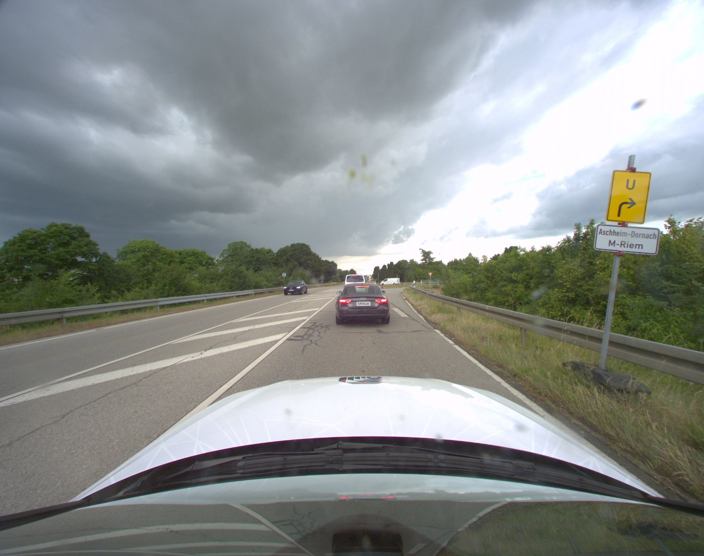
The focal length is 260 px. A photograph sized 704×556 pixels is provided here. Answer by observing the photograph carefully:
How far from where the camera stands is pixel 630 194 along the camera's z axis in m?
3.26

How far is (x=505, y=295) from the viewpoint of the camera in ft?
80.4

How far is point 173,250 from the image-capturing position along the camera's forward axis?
53364mm

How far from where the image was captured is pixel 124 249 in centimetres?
4023

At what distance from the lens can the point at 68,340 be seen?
7.01 m

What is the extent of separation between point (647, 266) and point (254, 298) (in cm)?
2464

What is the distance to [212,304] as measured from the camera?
54.5ft

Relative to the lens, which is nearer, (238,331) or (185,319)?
(238,331)

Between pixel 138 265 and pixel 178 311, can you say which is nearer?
pixel 178 311

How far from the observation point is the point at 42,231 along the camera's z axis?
29981 mm

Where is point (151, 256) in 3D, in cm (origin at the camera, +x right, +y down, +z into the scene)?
(-3207, -300, 4117)

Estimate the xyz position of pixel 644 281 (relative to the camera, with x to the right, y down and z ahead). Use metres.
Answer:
(12.80, 0.21, 11.74)

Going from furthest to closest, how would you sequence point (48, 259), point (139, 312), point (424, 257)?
point (424, 257), point (48, 259), point (139, 312)

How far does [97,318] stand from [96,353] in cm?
807

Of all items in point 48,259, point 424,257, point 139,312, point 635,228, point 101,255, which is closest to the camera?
point 635,228

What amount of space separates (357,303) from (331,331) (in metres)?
1.18

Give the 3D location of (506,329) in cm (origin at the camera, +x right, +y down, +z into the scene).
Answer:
(421, 146, 742)

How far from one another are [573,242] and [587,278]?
369cm

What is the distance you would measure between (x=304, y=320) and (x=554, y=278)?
19.6 meters

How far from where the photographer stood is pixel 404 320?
9598mm

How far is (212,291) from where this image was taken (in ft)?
67.2

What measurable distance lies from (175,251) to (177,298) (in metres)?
48.3

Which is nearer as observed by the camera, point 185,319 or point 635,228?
point 635,228
